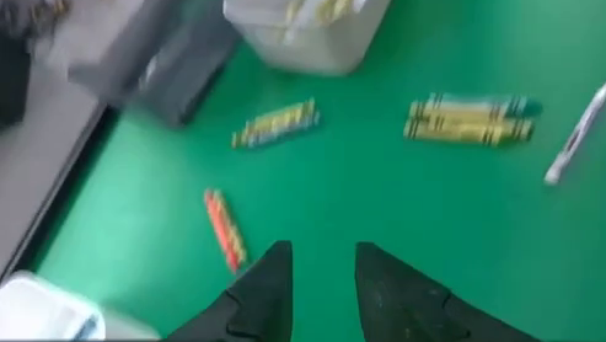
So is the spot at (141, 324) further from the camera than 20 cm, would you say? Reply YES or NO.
YES

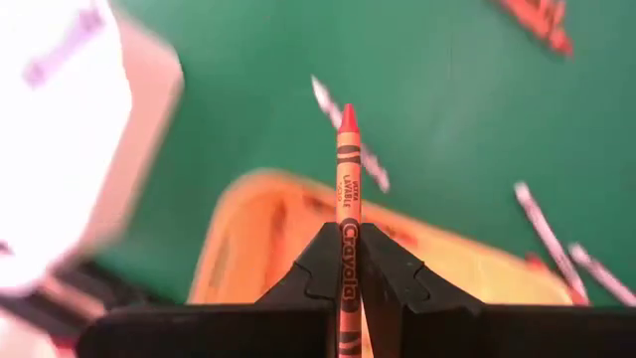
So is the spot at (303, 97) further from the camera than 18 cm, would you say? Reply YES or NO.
YES

